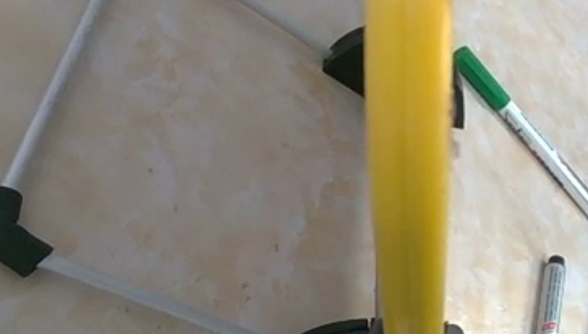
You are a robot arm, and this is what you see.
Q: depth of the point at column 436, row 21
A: About 6.6 cm
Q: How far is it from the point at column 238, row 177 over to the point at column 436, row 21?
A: About 20.7 cm
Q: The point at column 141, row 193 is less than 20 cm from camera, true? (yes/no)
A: No
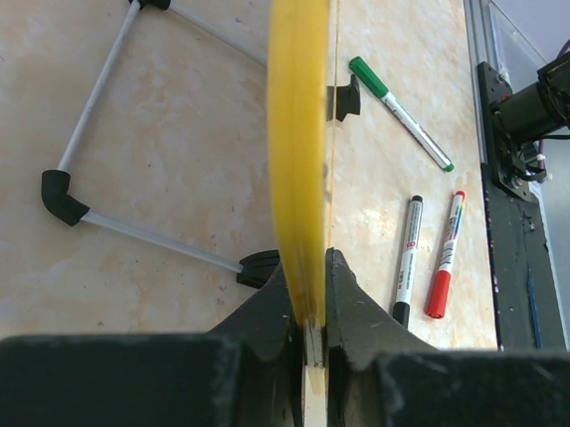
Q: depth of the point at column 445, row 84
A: About 47.8 cm
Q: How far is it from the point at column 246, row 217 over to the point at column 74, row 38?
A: About 13.1 cm
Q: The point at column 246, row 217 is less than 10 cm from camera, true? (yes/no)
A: No
